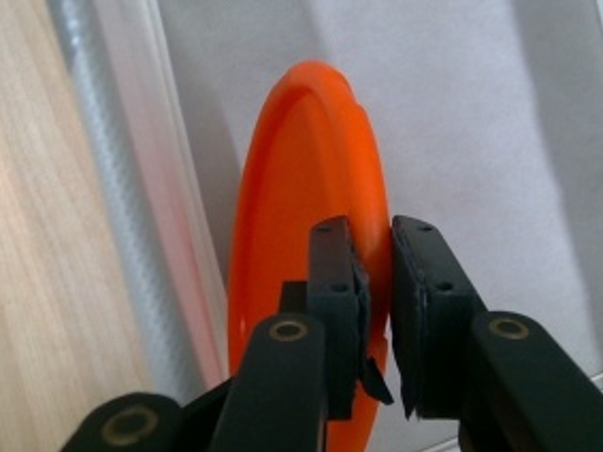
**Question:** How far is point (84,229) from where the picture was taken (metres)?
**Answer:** 0.245 metres or so.

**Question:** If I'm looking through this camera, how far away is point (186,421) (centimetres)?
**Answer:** 6.3 centimetres.

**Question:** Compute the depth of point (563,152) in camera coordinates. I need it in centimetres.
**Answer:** Roughly 27.5 centimetres.

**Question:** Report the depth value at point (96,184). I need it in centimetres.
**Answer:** I'd say 24.5 centimetres.

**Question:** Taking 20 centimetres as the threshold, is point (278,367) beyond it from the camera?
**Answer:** No

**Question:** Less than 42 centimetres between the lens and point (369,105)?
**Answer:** Yes

